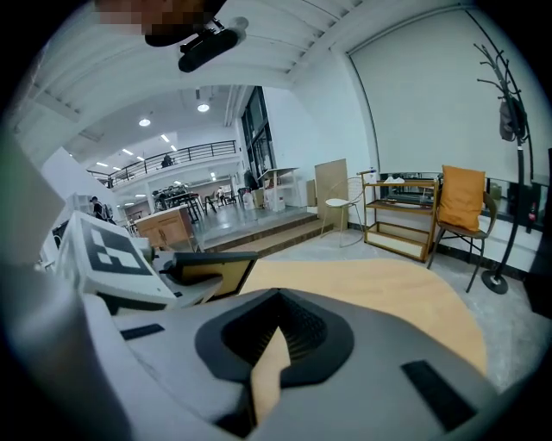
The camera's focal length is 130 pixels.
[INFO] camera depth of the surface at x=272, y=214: 92.6 in
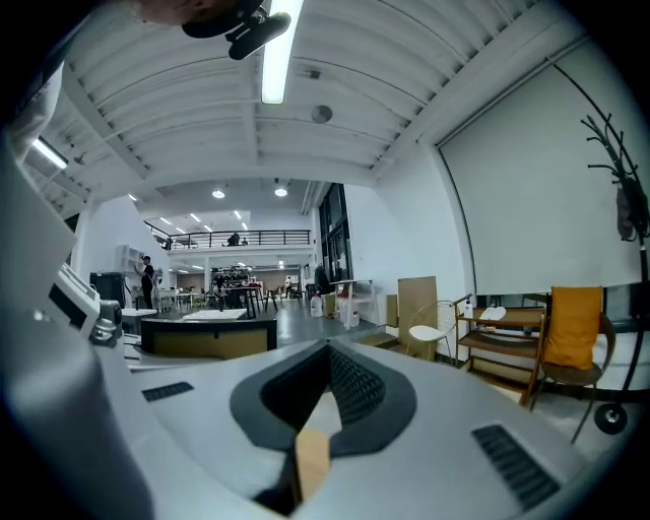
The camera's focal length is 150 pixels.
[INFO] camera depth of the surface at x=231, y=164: 68.5 in
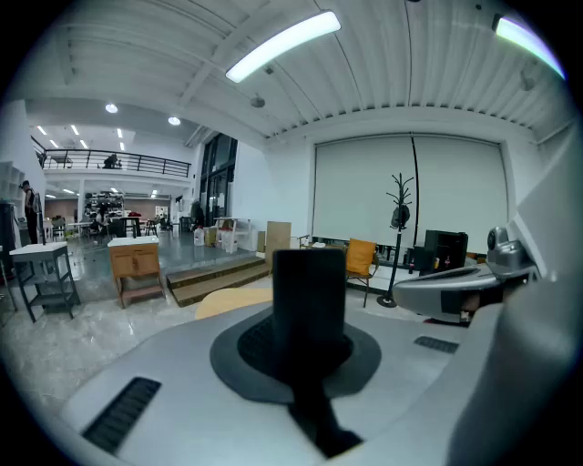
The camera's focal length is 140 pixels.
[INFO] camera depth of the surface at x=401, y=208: 58.1 in
